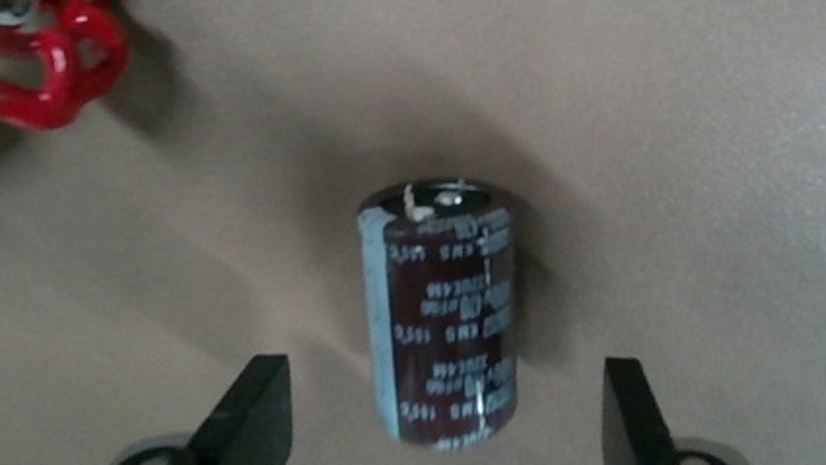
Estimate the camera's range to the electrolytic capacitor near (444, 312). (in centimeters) About 14.0 cm
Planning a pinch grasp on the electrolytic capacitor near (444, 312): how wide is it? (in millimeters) About 28 mm
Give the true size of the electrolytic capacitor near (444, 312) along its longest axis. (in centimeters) About 5.3 cm
